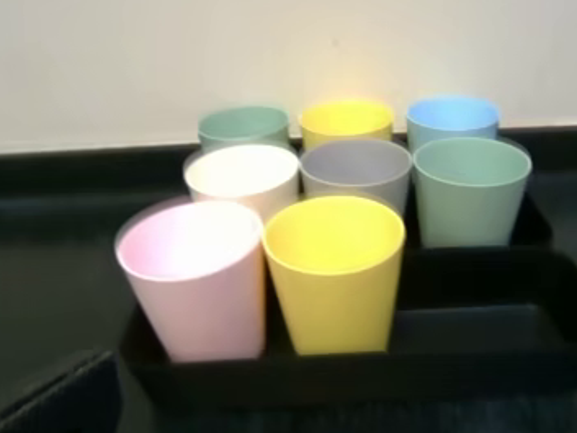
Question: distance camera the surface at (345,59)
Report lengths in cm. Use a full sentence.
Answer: The camera is separated from the surface at (345,59) by 45.8 centimetres.

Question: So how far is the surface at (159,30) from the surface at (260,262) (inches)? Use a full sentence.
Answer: The actual distance between the surface at (159,30) and the surface at (260,262) is close to 10.7 inches.

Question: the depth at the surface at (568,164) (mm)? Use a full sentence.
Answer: From the lens, the surface at (568,164) is about 476 millimetres away.

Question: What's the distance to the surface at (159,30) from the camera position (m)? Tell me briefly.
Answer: The surface at (159,30) sits 0.461 metres from the camera.

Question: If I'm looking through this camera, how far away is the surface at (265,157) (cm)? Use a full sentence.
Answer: Measured from the camera, the surface at (265,157) is 38.5 centimetres away.

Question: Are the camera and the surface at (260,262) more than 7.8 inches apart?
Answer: Yep

